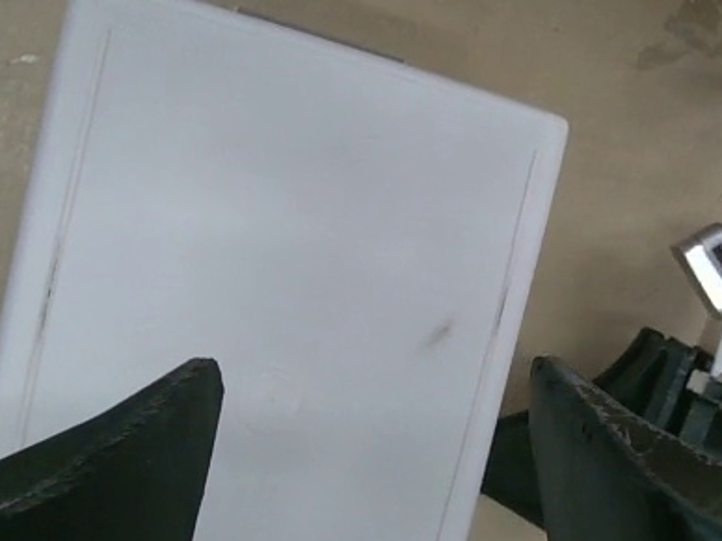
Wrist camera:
Relative to the camera, the spot at (334, 65) sits at a depth of 256 millimeters.
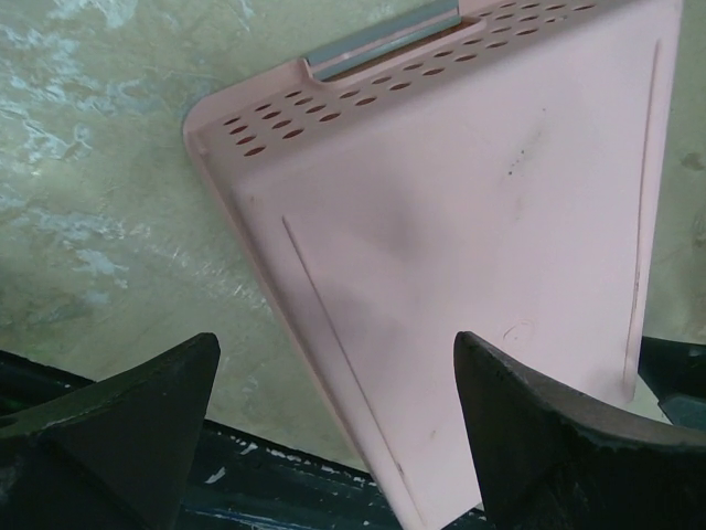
Relative to the camera, the spot at (651, 84) sits at a depth of 174 millimeters.
